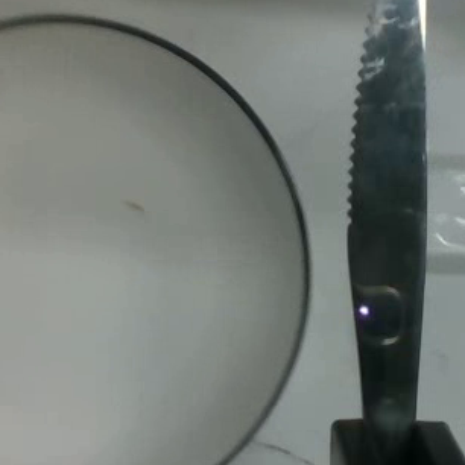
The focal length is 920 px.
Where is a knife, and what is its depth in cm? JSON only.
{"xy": [388, 164], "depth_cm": 17.0}
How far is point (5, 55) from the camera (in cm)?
33.4
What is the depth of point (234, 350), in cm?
34.1
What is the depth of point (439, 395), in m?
0.338
